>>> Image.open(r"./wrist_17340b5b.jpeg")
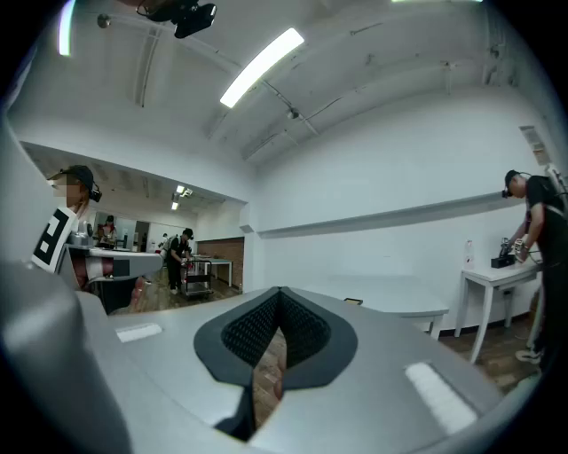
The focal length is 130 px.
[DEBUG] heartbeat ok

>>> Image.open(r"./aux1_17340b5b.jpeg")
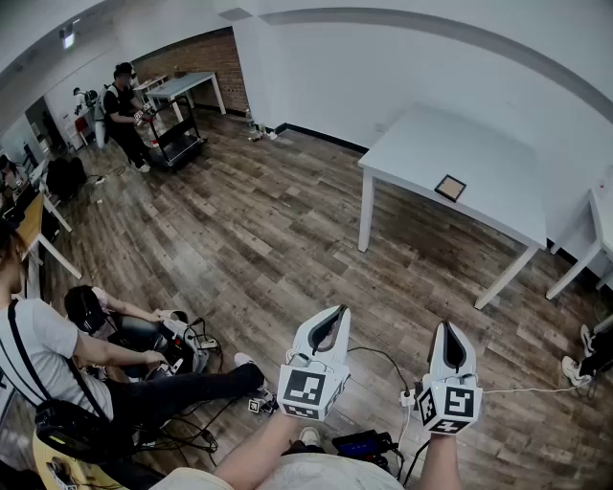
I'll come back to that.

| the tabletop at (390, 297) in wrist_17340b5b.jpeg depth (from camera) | 1.09 meters |
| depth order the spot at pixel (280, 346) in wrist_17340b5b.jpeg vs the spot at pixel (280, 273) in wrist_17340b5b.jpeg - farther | The spot at pixel (280, 273) in wrist_17340b5b.jpeg |
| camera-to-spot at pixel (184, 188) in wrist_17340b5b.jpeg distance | 3.52 meters |
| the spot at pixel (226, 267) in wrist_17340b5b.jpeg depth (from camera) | 3.74 meters |
